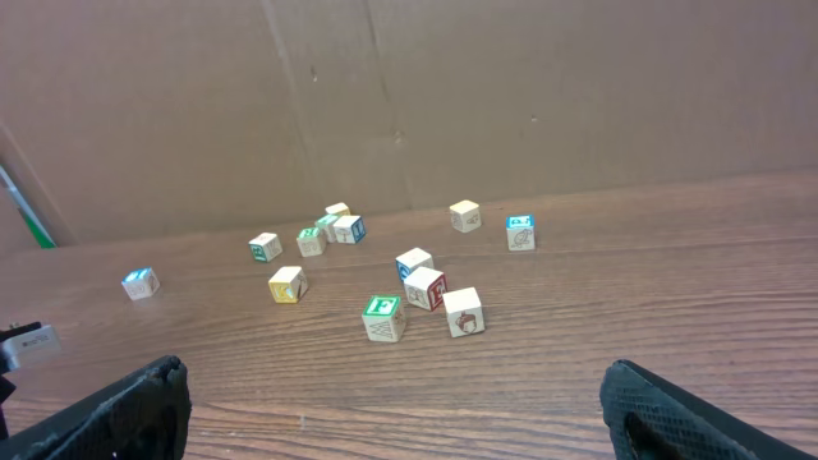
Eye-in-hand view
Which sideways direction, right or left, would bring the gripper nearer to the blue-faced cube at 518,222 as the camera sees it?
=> right
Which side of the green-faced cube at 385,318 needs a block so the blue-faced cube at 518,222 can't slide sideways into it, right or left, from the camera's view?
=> right
